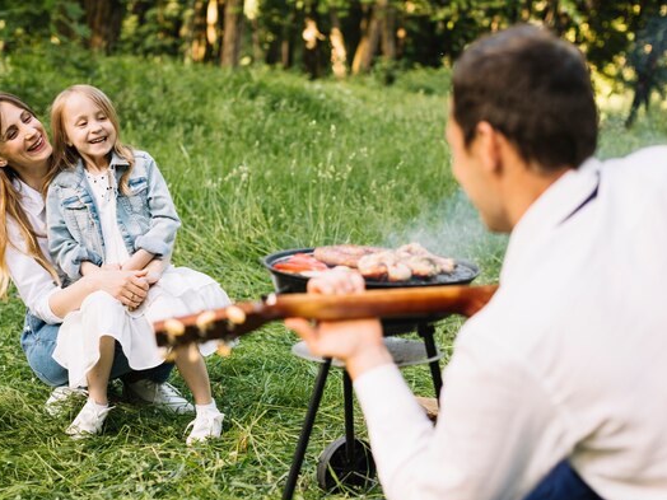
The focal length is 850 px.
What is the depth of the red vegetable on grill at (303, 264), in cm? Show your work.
Edge pixels: (276, 260), (328, 268)
Actual span ≈ 16.6 cm
Apparent span = √((328 − 276)² + (268 − 260)²) = 53 px
Depth = focal length × actual span ÷ apparent span = 850 × 16.6 ÷ 53 = 266.2 cm
